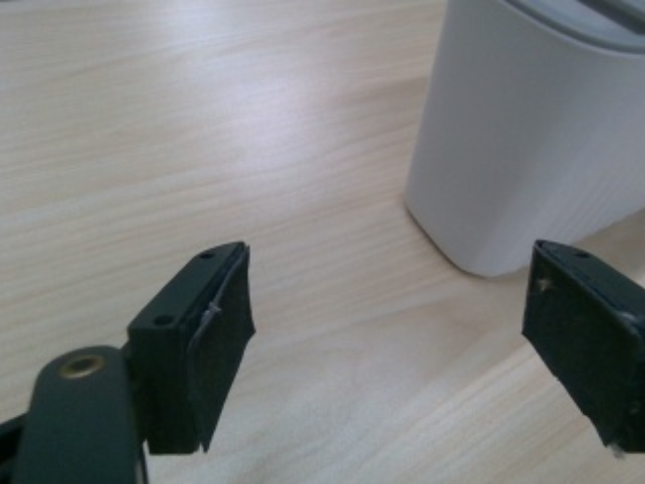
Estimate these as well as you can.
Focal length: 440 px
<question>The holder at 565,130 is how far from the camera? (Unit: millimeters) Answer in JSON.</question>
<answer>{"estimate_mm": 132}</answer>
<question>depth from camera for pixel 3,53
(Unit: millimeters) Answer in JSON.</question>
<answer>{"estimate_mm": 282}</answer>
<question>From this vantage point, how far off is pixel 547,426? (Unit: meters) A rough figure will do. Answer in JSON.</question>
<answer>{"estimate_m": 0.16}</answer>
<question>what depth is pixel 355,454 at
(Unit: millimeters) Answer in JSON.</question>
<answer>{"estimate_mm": 148}</answer>
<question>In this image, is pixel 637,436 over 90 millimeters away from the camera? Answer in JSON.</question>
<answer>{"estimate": false}</answer>
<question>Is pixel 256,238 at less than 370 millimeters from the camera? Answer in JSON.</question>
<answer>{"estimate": true}</answer>
